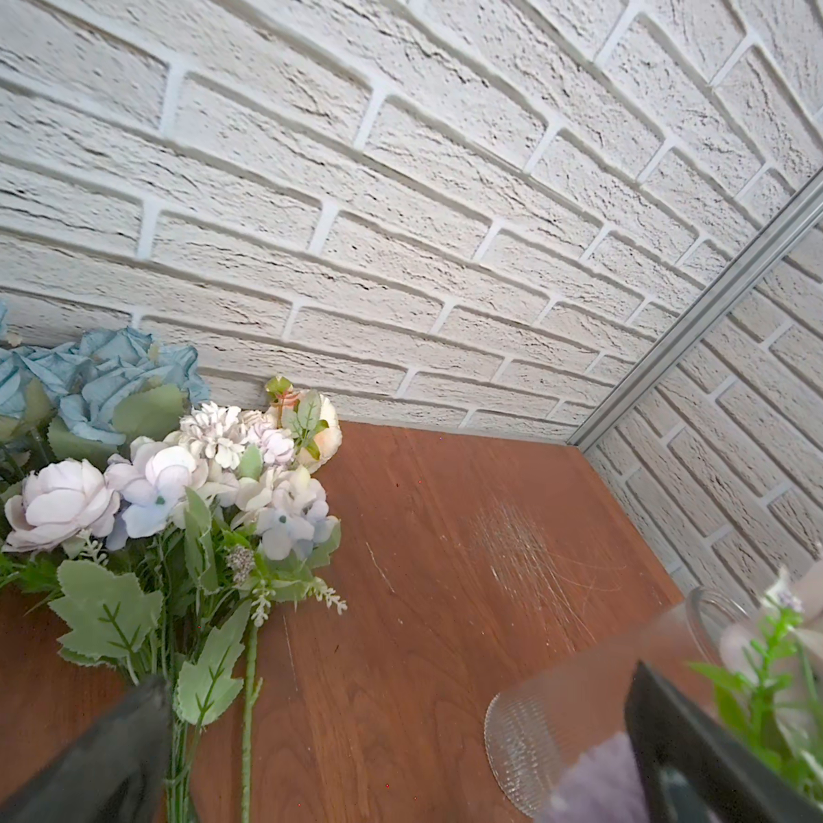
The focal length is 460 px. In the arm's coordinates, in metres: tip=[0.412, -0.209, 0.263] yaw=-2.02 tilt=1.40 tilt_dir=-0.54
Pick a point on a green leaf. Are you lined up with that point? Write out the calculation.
Green leaf: pixel (109, 612)
Where the gripper would land if lowered vertically: below the image
Offset right in the image ~ -0.079 m
Offset up in the image ~ 0.091 m
Image right, in the arm's axes = (cos(yaw), sin(yaw)) = (cos(-2.02), sin(-2.02)) = (-0.434, -0.901)
Image up, in the arm's axes = (-sin(yaw), cos(yaw)) = (0.901, -0.434)
Move = offset right * image right + offset up * image up = -0.079 * (-0.434, -0.901) + 0.091 * (0.901, -0.434) = (0.116, 0.032) m
Target = tip + move = (0.412, -0.209) + (0.116, 0.032) = (0.528, -0.177) m
Length of the move = sqrt(0.116**2 + 0.032**2) = 0.120 m
Lined up (within 0.02 m)? 0.120 >= 0.02, so no
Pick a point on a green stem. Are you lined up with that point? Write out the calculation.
Green stem: pixel (251, 664)
Where the gripper would land if lowered vertically: below the image
Offset right in the image ~ 0.004 m
Offset up in the image ~ 0.111 m
Image right, in the arm's axes = (cos(yaw), sin(yaw)) = (cos(-2.02), sin(-2.02)) = (-0.434, -0.901)
Image up, in the arm's axes = (-sin(yaw), cos(yaw)) = (0.901, -0.434)
Move = offset right * image right + offset up * image up = 0.004 * (-0.434, -0.901) + 0.111 * (0.901, -0.434) = (0.098, -0.052) m
Target = tip + move = (0.412, -0.209) + (0.098, -0.052) = (0.510, -0.261) m
Length of the move = sqrt(0.098**2 + (-0.052)**2) = 0.111 m
Lined up (within 0.02 m)? 0.111 >= 0.02, so no
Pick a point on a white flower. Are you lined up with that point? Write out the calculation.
White flower: pixel (64, 504)
Where the gripper would land if lowered vertically: below the image
Offset right in the image ~ -0.114 m
Offset up in the image ~ 0.114 m
Image right, in the arm's axes = (cos(yaw), sin(yaw)) = (cos(-2.02), sin(-2.02)) = (-0.434, -0.901)
Image up, in the arm's axes = (-sin(yaw), cos(yaw)) = (0.901, -0.434)
Move = offset right * image right + offset up * image up = -0.114 * (-0.434, -0.901) + 0.114 * (0.901, -0.434) = (0.152, 0.053) m
Target = tip + move = (0.412, -0.209) + (0.152, 0.053) = (0.564, -0.156) m
Length of the move = sqrt(0.152**2 + 0.053**2) = 0.161 m
Lined up (within 0.02 m)? 0.161 >= 0.02, so no
